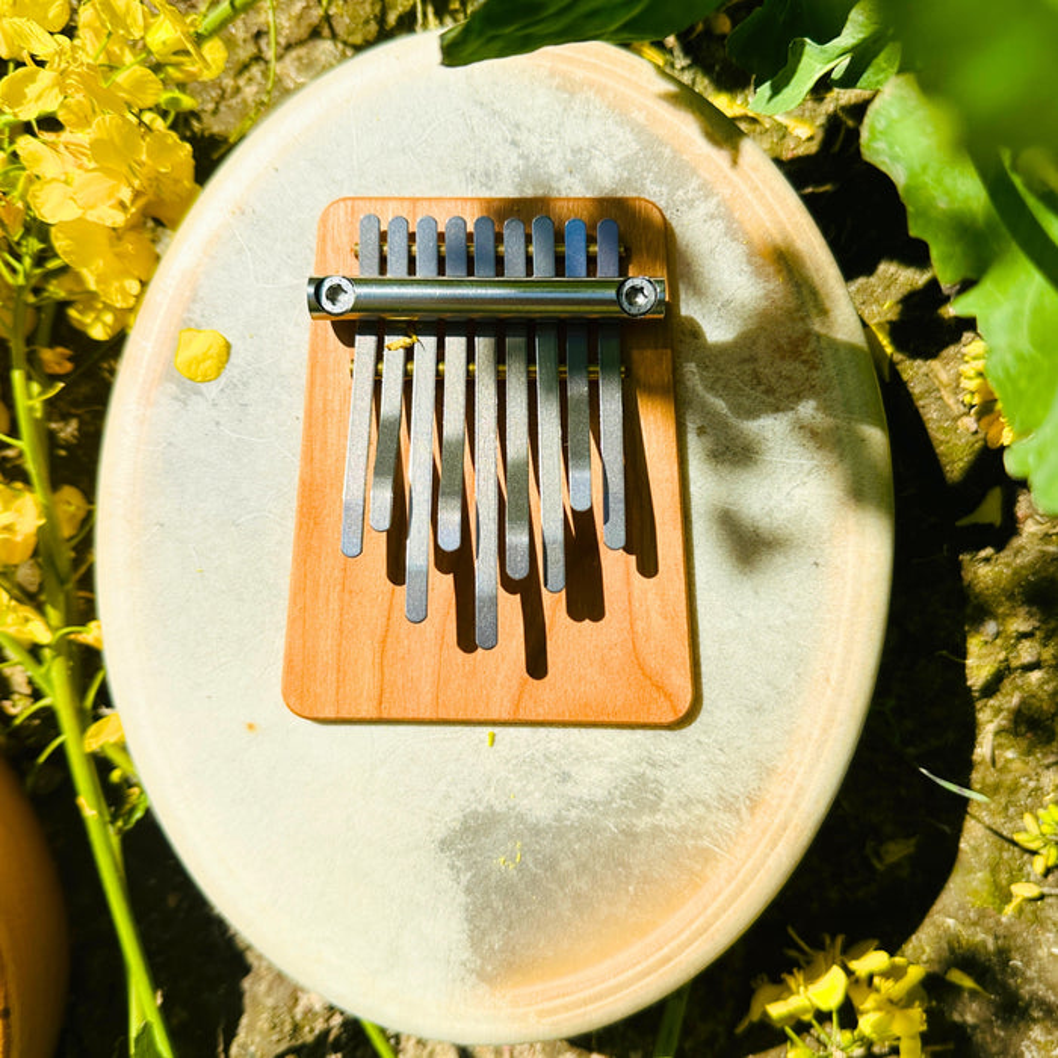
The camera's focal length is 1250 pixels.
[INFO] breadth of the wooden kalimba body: 3.7 inches.
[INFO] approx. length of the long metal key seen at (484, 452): 4.2 inches.
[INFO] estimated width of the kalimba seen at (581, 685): 7.9 inches.
